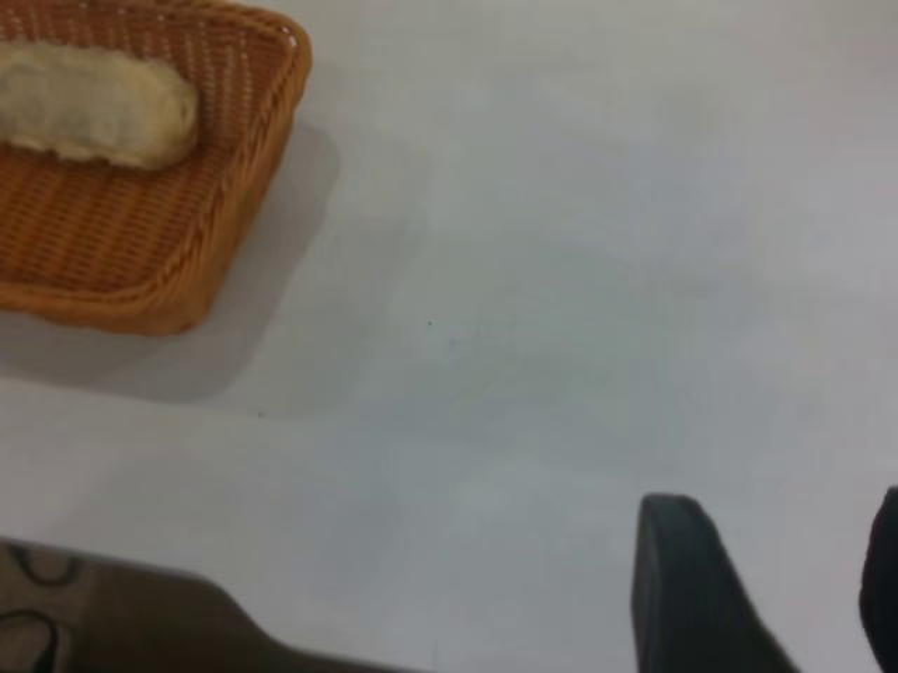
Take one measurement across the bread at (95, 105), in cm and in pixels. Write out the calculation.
Physical size: about 6.3 cm
Edges: (89, 160), (103, 49)
Size in pixels = sqrt((103 - 89)^2 + (160 - 49)^2) = 112 px
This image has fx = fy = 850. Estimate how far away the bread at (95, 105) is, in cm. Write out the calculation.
Depth = focal length * physical size / size in pixels = 850 * 6.3 / 112 = 47.8 cm
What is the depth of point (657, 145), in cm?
53.2
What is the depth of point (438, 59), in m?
0.566
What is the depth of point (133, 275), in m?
0.478
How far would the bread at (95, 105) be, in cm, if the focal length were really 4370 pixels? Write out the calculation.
Depth = focal length * physical size / size in pixels = 4370 * 6.3 / 112 = 245.8 cm
